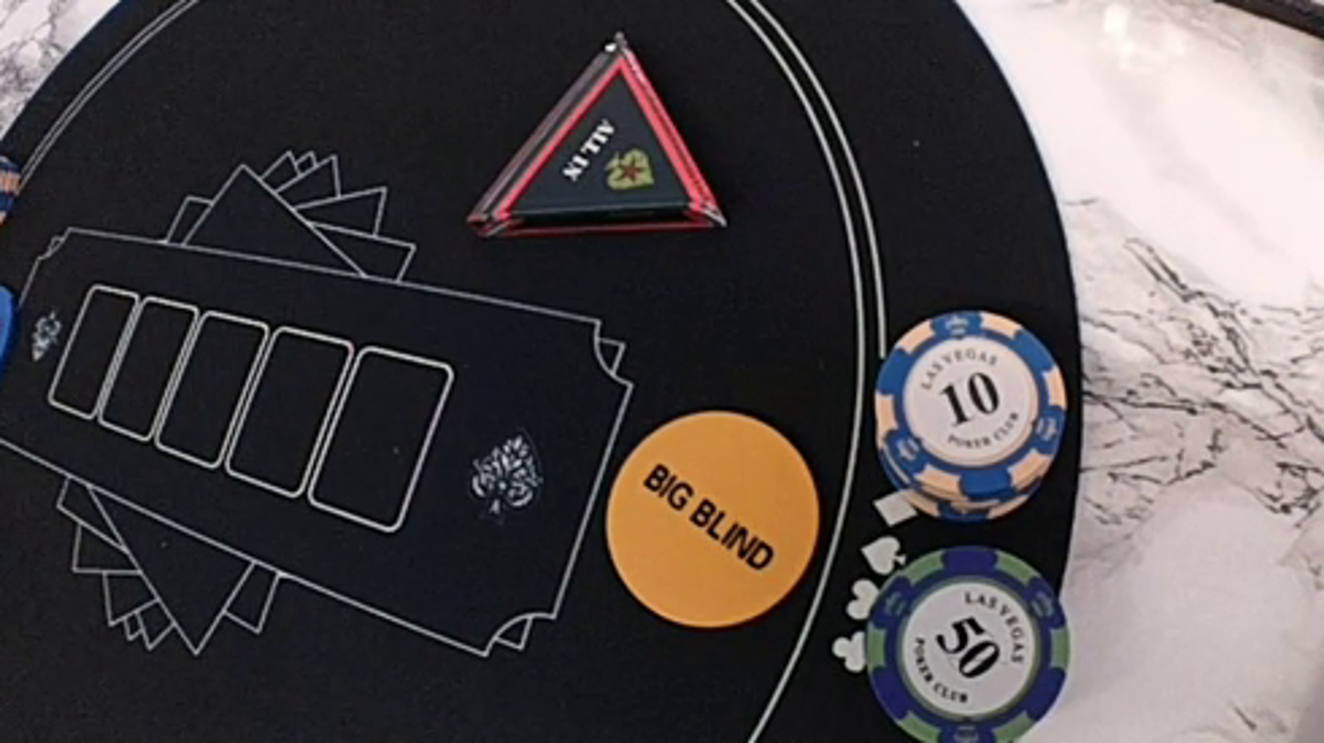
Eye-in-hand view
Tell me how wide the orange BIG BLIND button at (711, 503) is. 4.8 cm
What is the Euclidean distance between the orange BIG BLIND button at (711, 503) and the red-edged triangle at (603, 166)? Around 9.6 cm.
